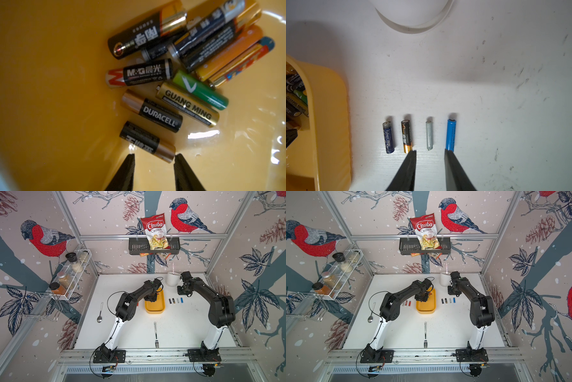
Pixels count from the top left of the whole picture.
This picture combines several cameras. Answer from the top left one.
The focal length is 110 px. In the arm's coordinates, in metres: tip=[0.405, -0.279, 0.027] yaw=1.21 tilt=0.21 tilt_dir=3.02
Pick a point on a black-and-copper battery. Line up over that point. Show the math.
Black-and-copper battery: pixel (147, 141)
Spot straight below the gripper: (155, 158)
Offset right in the image ~ -0.006 m
Offset up in the image ~ 0.017 m
Image right, in the arm's axes = (cos(yaw), sin(yaw)) = (cos(1.21), sin(1.21)) = (0.353, 0.936)
Image up, in the arm's axes = (-sin(yaw), cos(yaw)) = (-0.936, 0.353)
Move = offset right * image right + offset up * image up = -0.006 * (0.353, 0.936) + 0.017 * (-0.936, 0.353) = (-0.018, 0.000) m
Goal = tip + move = (0.405, -0.279) + (-0.018, 0.000) = (0.387, -0.279) m
Length of the move = sqrt((-0.018)**2 + 0.000**2) = 0.018 m
Lined up to begin with (within 0.02 m)? 0.018 < 0.02, so yes
